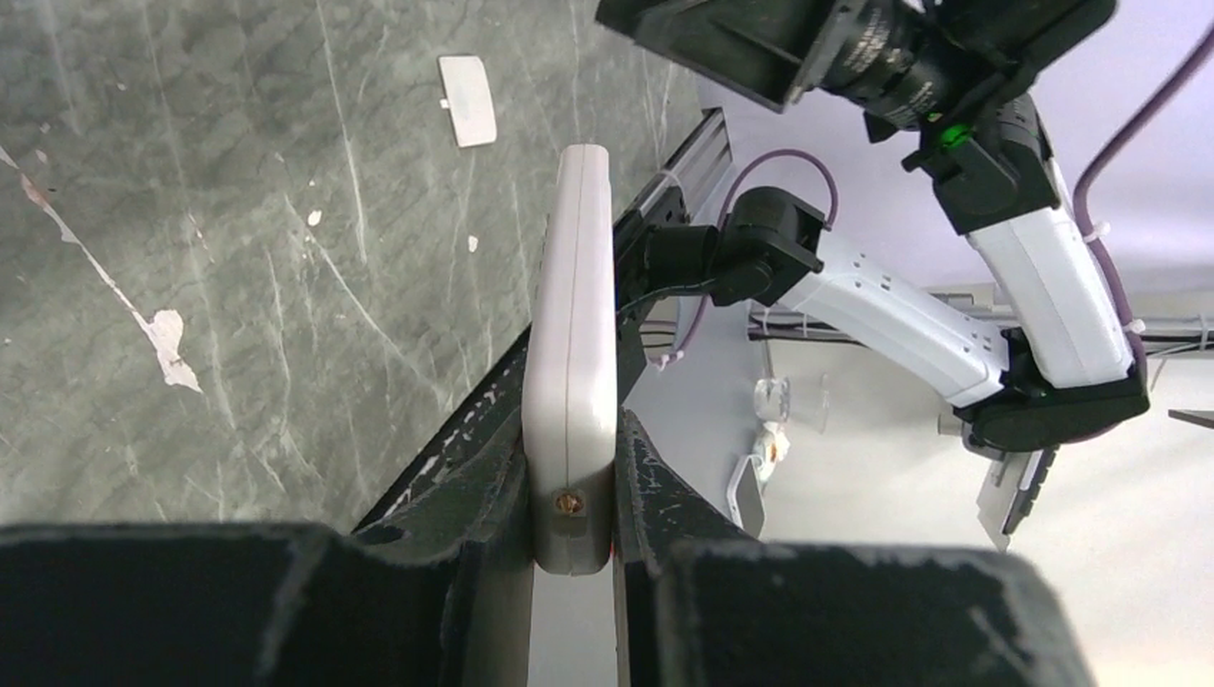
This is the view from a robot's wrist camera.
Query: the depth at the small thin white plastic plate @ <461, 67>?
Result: 35.2 centimeters from the camera.
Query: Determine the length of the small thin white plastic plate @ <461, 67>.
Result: About 4.9 centimeters.
